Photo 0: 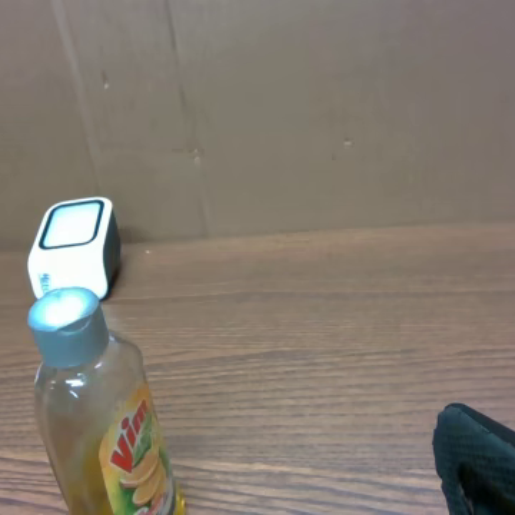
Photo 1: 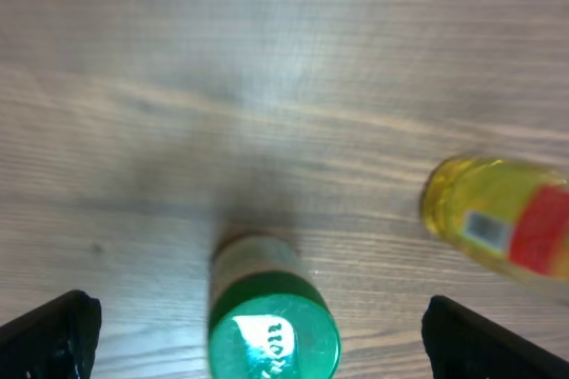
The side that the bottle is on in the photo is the right.
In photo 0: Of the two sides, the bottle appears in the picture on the left.
